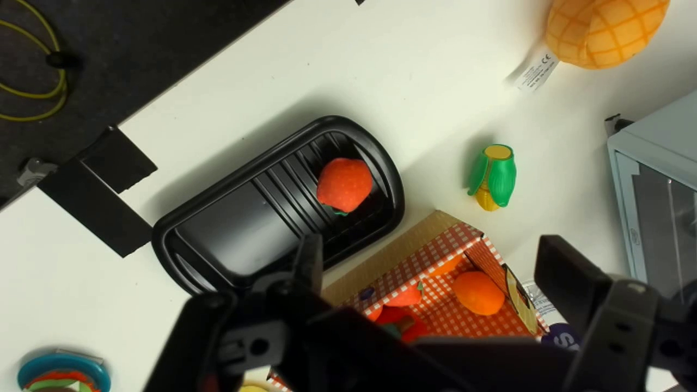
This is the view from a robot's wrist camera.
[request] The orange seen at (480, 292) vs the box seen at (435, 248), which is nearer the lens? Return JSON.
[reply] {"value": "box"}
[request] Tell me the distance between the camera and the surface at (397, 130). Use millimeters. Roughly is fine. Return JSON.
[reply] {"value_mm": 411}
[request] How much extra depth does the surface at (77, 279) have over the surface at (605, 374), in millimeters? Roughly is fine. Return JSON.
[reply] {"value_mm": 358}
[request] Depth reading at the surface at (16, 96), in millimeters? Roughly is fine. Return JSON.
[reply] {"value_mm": 1032}
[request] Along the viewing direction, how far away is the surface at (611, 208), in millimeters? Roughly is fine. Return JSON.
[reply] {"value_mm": 515}
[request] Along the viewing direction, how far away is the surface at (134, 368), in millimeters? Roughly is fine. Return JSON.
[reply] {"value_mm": 507}
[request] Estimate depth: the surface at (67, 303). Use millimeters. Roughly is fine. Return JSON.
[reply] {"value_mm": 443}
